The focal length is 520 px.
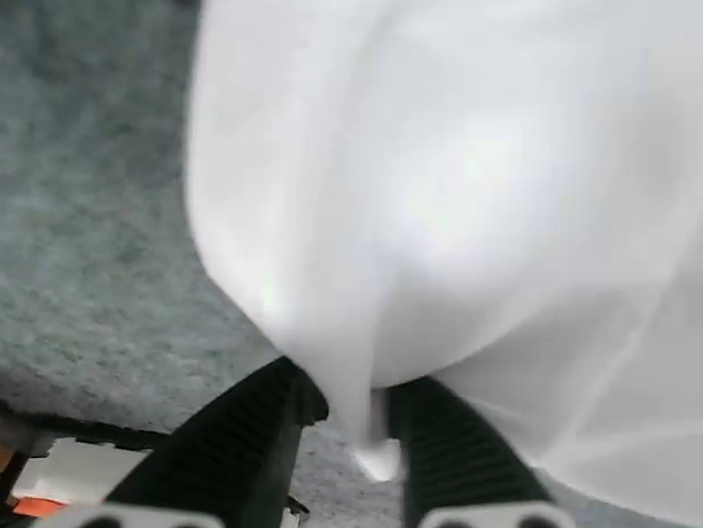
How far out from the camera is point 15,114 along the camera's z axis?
76mm

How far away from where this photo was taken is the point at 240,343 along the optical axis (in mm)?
111

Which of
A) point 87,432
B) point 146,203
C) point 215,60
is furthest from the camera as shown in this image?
point 87,432

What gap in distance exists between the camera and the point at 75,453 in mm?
189

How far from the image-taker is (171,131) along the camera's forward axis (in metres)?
0.071

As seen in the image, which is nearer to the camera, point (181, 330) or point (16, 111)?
point (16, 111)

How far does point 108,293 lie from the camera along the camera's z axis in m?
0.108

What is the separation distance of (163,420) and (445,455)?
0.101 m

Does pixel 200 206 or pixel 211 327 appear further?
pixel 211 327

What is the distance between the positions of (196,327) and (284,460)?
0.108ft

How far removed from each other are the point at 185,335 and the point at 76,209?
0.037 m

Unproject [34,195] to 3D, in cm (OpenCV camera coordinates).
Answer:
(-5.3, -1.1, 8.9)

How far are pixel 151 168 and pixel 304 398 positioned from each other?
59 mm

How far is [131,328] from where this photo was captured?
118mm

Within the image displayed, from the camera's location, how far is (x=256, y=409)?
10.2 cm

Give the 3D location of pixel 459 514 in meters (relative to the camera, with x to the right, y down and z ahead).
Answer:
(0.016, 0.036, 0.075)

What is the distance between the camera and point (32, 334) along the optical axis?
13.2 cm
